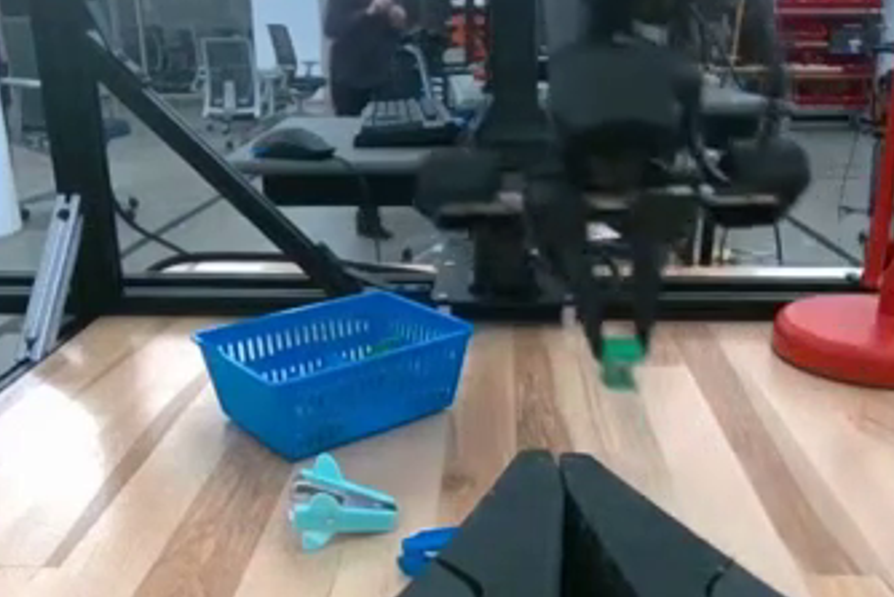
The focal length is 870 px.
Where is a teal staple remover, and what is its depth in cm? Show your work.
Position in the image: (341, 507)
Opposite edges: (290, 510), (370, 489)
Size in the image = √((370 - 290)² + (510 - 489)²) = 83 px
Real size ≈ 4.3 cm
Depth = focal length × real size / size in the image = 870 × 4.3 / 83 = 45.1 cm
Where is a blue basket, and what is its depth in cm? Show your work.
Position in the image: (333, 370)
Opposite edges: (220, 402), (467, 342)
Size in the image = √((467 - 220)² + (402 - 342)²) = 254 px
Real size ≈ 15.7 cm
Depth = focal length × real size / size in the image = 870 × 15.7 / 254 = 53.8 cm
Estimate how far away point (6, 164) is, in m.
3.511
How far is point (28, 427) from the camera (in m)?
0.555
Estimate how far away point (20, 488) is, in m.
0.481
